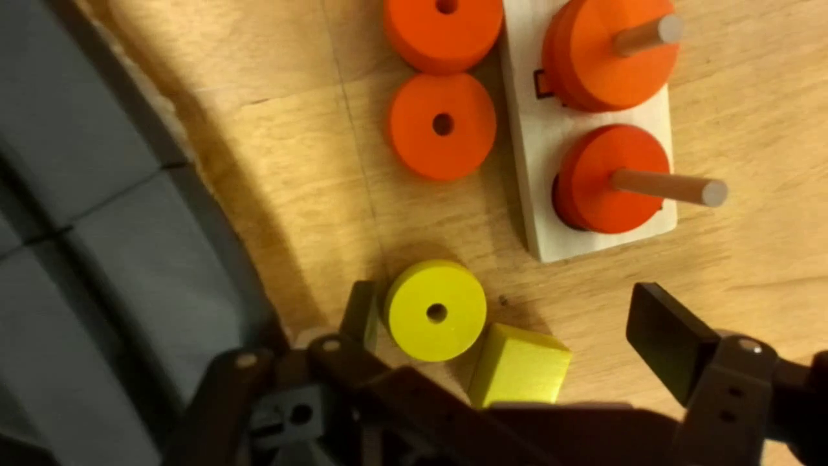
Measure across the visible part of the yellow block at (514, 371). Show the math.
Physical size ≈ 3.2 cm
Endpoints: (477, 361), (562, 385)
Apparent size = √((562 − 477)² + (385 − 361)²) = 88 px
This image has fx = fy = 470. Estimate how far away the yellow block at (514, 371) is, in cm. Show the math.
Depth = focal length × physical size ÷ apparent size = 470 × 3.2 ÷ 88 = 17.1 cm
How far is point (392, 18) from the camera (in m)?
0.143
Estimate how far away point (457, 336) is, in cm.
17.0
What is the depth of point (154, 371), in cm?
12.6
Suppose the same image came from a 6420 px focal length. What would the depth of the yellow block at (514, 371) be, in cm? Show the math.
Depth = focal length × physical size ÷ apparent size = 6420 × 3.2 ÷ 88 = 233.5 cm
